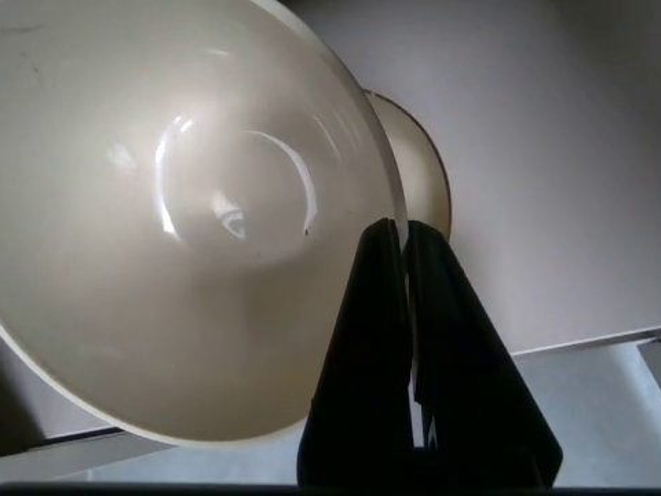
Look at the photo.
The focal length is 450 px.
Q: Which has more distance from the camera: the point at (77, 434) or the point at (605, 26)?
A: point at (77, 434)
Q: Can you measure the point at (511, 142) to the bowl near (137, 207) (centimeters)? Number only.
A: 18.0
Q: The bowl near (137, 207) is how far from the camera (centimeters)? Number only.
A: 20.1
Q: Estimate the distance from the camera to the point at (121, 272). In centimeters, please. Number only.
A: 19.9
